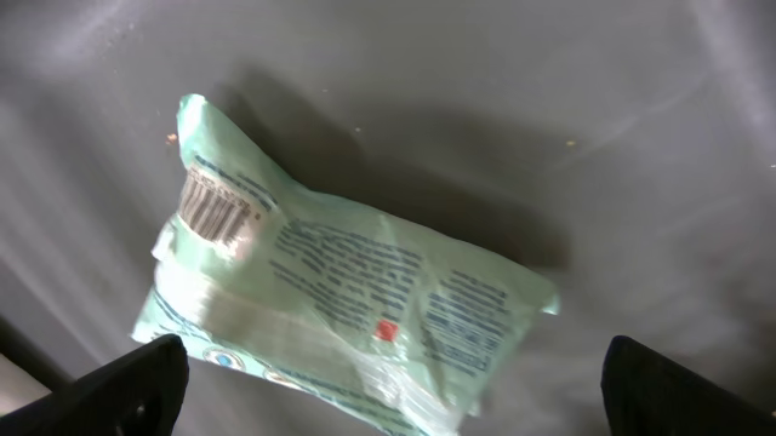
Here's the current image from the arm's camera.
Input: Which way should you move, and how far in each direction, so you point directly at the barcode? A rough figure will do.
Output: 0.05 m left, 0.03 m up.
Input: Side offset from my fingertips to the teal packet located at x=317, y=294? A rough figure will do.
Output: 0.02 m left.
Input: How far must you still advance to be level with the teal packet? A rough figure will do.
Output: Approximately 0.02 m.
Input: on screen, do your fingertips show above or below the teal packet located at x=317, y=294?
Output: Below.
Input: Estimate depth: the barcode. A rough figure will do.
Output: Approximately 0.11 m.
